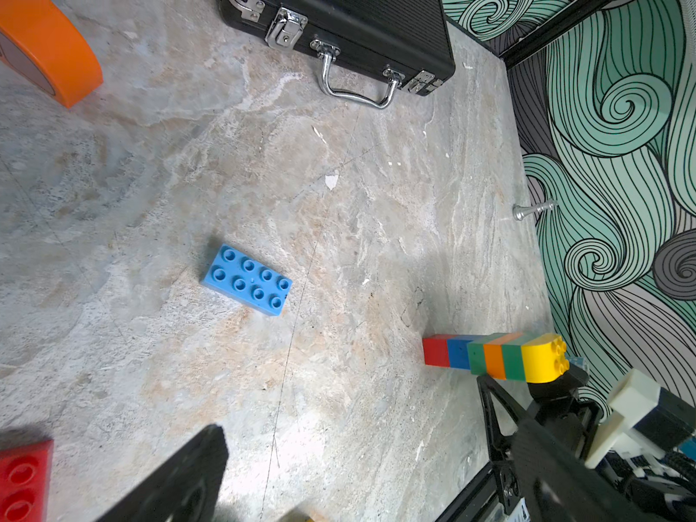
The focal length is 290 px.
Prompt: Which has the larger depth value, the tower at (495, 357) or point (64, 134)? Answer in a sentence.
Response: Measured from the camera, the farther of the tower at (495, 357) and point (64, 134) is the tower at (495, 357).

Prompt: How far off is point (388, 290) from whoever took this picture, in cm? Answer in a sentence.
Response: From the viewpoint of this photo, point (388, 290) is 35.8 cm away.

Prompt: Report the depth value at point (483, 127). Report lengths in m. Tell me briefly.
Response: The camera is separated from point (483, 127) by 0.571 m.

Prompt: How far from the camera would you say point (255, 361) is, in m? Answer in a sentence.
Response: In this image, the depth of point (255, 361) is roughly 0.257 m.

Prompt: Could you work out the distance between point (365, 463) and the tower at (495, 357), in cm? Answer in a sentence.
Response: The estimated distance from the tower at (495, 357) to point (365, 463) is 17.0 cm.

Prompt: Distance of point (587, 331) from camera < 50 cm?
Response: No.

